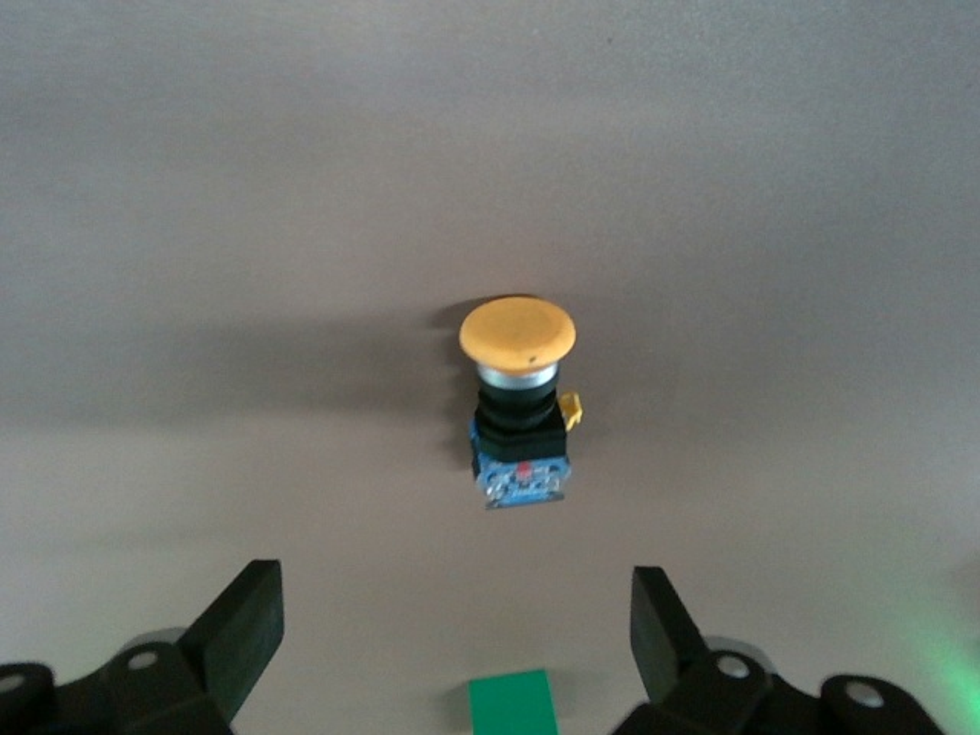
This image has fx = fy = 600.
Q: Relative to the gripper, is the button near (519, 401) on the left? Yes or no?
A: no
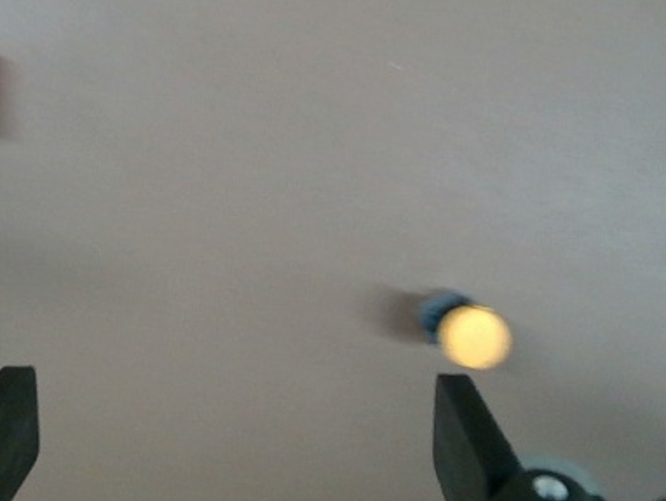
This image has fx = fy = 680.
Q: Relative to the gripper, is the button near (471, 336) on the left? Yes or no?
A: no
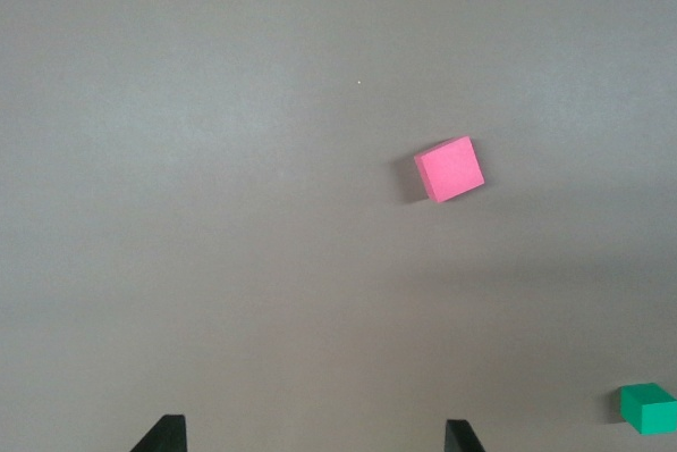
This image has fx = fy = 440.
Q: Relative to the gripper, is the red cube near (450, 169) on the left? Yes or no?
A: no
